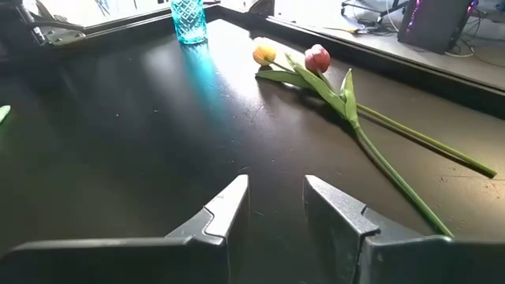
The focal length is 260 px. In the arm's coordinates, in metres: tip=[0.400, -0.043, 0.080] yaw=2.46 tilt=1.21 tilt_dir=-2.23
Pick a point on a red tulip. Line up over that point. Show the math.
Red tulip: pixel (316, 54)
Where the gripper would land: (280, 269)
Gap right in the image ≈ 0.065 m
Gap up in the image ≈ 0.258 m
Image right, in the arm's axes = (cos(yaw), sin(yaw)) = (cos(2.46), sin(2.46)) = (-0.777, 0.630)
Image up, in the arm's axes = (-sin(yaw), cos(yaw)) = (-0.630, -0.777)
Move = gap right · image right + gap up · image up = 0.065 · (-0.777, 0.630) + 0.258 · (-0.630, -0.777) = (-0.213, -0.160) m
Goal = tip + move = (0.400, -0.043) + (-0.213, -0.160) = (0.187, -0.203) m
Distance to move = √((-0.213)² + (-0.160)²) = 0.266 m
Lined up before moving (within 0.02 m)? 0.266 ≥ 0.02, so no
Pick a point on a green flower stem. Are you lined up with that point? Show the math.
Green flower stem: pixel (430, 215)
Where the gripper would land: (280, 269)
Gap right in the image ≈ 0.113 m
Gap up in the image ≈ 0.035 m
Image right, in the arm's axes = (cos(yaw), sin(yaw)) = (cos(2.46), sin(2.46)) = (-0.777, 0.630)
Image up, in the arm's axes = (-sin(yaw), cos(yaw)) = (-0.630, -0.777)
Move = gap right · image right + gap up · image up = 0.113 · (-0.777, 0.630) + 0.035 · (-0.630, -0.777) = (-0.110, 0.044) m
Goal = tip + move = (0.400, -0.043) + (-0.110, 0.044) = (0.290, 0.001) m
Distance to move = √((-0.110)² + 0.044²) = 0.118 m
Lined up (within 0.02 m)? 0.118 ≥ 0.02, so no
